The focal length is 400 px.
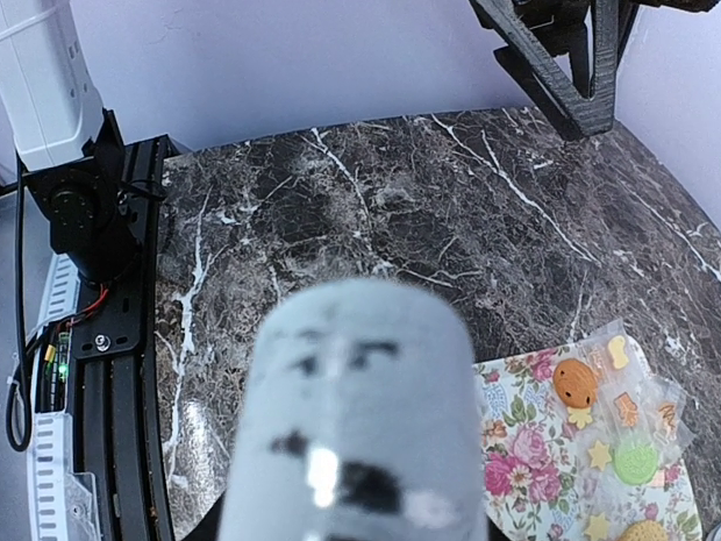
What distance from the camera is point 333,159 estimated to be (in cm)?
43.7

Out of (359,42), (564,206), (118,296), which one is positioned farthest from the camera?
(359,42)

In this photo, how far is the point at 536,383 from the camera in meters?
0.28

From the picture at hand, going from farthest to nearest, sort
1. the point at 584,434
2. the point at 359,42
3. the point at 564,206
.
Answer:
the point at 359,42
the point at 564,206
the point at 584,434

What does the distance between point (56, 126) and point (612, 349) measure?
0.44 meters

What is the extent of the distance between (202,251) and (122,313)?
95 millimetres

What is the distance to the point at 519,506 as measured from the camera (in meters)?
0.23

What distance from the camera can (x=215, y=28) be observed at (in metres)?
0.38

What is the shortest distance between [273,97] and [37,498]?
0.50 metres

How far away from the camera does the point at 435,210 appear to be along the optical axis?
395 mm

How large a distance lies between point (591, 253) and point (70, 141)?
1.529 ft

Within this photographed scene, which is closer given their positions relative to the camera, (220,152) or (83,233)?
(83,233)

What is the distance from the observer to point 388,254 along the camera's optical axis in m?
0.36

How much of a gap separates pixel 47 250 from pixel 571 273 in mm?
553

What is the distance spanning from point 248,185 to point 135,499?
0.32 m

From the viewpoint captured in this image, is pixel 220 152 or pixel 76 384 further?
pixel 220 152

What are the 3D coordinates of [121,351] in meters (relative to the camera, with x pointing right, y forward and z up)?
(-0.193, 0.278, -0.066)

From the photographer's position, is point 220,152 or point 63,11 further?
point 220,152

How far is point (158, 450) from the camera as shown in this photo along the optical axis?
0.24 metres

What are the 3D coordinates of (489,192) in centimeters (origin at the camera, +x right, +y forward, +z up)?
(14.1, 41.6, 8.5)

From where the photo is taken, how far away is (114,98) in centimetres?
40.5

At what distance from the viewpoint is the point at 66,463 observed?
0.22 metres

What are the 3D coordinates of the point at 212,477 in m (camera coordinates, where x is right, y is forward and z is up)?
(-0.101, 0.237, -0.143)
